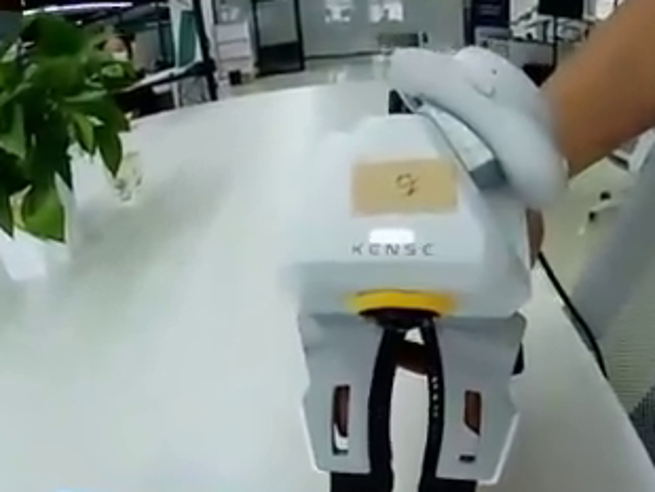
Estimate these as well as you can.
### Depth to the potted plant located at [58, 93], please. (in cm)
36.2

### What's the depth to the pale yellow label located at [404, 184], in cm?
10.4

